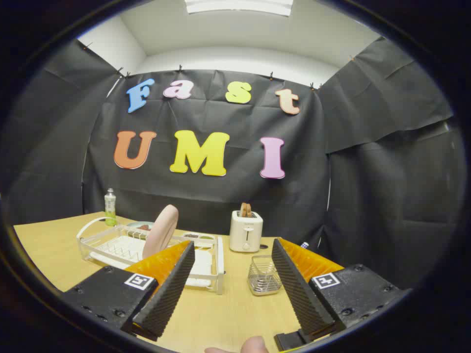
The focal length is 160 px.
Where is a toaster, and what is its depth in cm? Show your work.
Location: (246, 226)
Edges: (230, 230), (261, 233)
Apparent span = √((261 − 230)² + (233 − 230)²) = 31 px
Real span ≈ 12.1 cm
Distance from the camera = focal length × real span / apparent span = 160 × 12.1 / 31 = 62.5 cm
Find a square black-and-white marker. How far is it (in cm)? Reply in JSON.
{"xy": [327, 280], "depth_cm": 5.8}
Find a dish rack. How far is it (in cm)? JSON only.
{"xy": [113, 246], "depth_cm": 39.2}
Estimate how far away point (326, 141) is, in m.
0.984
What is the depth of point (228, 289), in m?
0.304
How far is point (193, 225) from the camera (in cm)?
89.4
